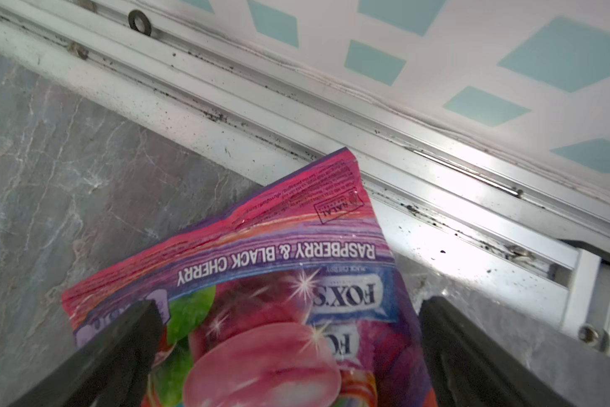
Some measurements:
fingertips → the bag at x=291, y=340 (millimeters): 10
